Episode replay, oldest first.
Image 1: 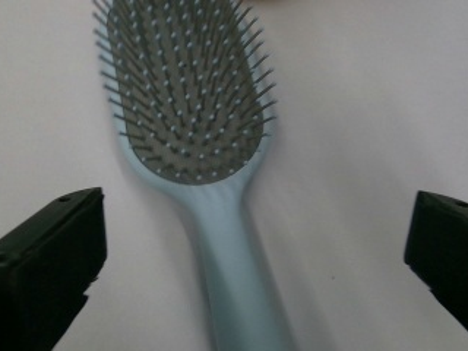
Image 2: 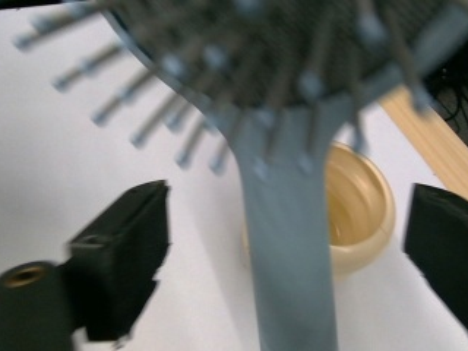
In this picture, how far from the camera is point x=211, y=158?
13.2 in
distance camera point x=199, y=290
10.6 in
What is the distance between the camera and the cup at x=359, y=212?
9.2 in
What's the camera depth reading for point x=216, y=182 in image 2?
12.7 in
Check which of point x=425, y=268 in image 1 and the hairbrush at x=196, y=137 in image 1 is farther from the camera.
the hairbrush at x=196, y=137 in image 1
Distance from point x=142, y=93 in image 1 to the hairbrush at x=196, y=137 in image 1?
1.2 in
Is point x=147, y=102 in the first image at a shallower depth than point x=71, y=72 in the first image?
yes
